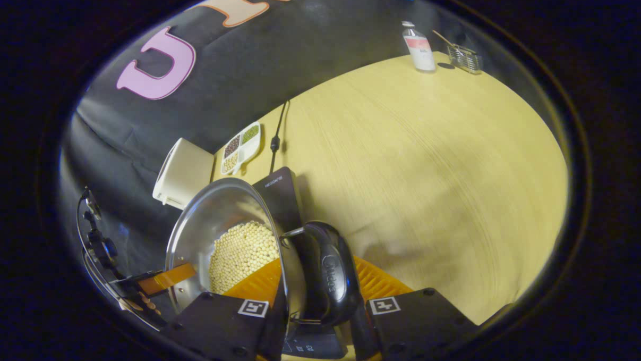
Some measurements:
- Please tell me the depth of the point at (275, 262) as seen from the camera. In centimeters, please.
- That's 12.3 cm.
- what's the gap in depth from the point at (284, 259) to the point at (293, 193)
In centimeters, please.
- Looks like 13.4 cm.
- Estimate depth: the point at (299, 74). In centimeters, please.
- 39.8 cm, roughly.
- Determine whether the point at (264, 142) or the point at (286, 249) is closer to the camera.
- Looks like the point at (286, 249).
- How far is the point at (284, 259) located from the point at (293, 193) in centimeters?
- It's about 14.1 cm.
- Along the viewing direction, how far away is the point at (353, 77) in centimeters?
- 40.2 cm or so.
